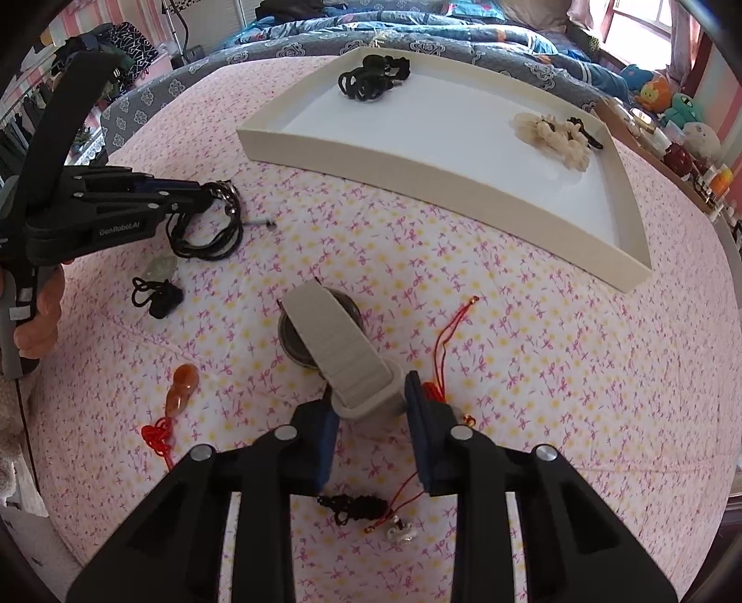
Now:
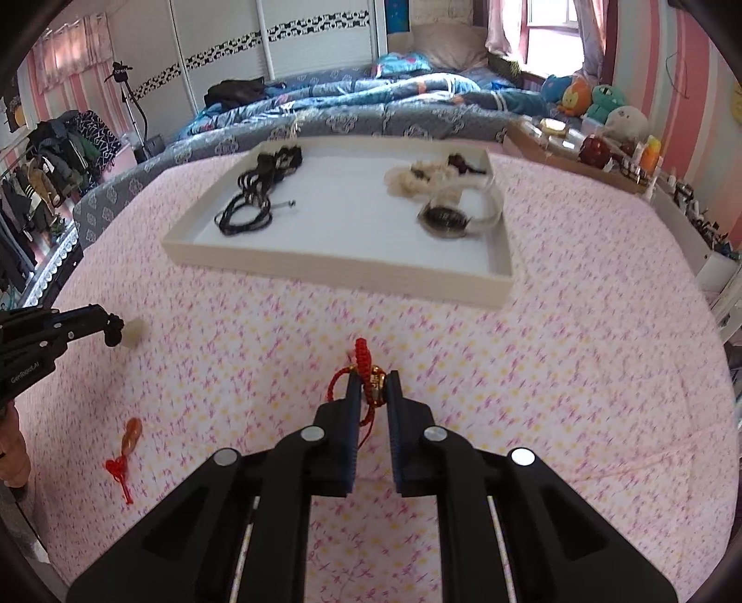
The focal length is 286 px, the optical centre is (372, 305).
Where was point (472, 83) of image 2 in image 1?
[551, 45]
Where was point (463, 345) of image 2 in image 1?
[600, 322]
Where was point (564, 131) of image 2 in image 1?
[652, 127]
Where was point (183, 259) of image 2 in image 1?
[263, 156]
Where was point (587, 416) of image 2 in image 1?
[666, 414]
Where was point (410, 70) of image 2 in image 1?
[484, 16]
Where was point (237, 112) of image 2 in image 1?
[293, 25]
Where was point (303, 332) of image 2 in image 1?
[450, 272]
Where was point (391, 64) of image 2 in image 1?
[464, 6]
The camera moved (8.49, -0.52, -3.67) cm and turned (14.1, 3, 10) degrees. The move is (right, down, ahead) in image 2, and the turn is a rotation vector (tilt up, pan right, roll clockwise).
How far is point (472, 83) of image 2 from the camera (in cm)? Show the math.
Same point in image 1: (551, 45)
Lens distortion: too large to triangulate
Depth by eye ≈ 103.2 cm
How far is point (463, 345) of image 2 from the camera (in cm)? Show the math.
Same point in image 1: (600, 322)
Lens distortion: too large to triangulate
Depth by eye ≈ 18.5 cm
